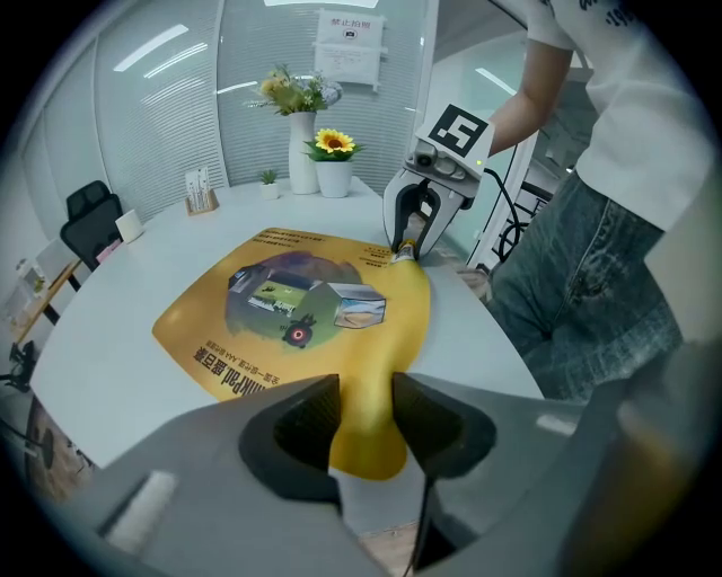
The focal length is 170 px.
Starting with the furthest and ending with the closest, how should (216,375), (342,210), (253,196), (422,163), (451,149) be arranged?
(253,196)
(342,210)
(422,163)
(451,149)
(216,375)

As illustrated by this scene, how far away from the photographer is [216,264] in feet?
0.656

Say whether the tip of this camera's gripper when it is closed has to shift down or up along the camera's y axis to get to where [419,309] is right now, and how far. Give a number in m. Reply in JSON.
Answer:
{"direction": "up", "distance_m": 0.034}

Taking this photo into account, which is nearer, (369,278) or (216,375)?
(216,375)

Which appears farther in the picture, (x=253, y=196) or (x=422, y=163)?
(x=253, y=196)

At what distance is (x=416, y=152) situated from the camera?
6.45 inches

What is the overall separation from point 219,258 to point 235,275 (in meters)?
0.069

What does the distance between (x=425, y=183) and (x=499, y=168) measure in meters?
1.731

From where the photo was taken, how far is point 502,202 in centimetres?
115.8

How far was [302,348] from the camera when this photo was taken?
0.426 feet

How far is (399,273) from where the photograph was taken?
0.672 feet

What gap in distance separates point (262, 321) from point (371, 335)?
102mm

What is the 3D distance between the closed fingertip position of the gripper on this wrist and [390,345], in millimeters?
31

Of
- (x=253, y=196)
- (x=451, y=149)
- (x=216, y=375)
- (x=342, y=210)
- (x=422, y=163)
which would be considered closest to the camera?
(x=216, y=375)

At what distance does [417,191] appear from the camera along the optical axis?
207 mm

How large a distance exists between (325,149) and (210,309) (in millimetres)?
402

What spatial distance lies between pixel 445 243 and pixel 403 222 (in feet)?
6.579

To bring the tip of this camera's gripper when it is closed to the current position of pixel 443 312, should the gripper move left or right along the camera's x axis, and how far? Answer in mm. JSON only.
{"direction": "right", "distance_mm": 76}

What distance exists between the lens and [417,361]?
13.0 centimetres

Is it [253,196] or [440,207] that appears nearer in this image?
[440,207]

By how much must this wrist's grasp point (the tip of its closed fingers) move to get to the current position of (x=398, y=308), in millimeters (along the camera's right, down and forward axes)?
(27, -36, 58)

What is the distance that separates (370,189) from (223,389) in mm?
611

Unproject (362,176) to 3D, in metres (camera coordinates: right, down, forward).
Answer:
(-0.010, -0.685, 0.905)

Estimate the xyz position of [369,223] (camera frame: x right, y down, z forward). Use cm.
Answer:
(1.0, -12.9, 31.4)

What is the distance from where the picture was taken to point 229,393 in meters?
0.095

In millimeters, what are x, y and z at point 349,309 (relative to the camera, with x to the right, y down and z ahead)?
(-15, 18, 162)

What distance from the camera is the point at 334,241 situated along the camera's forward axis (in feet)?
0.831
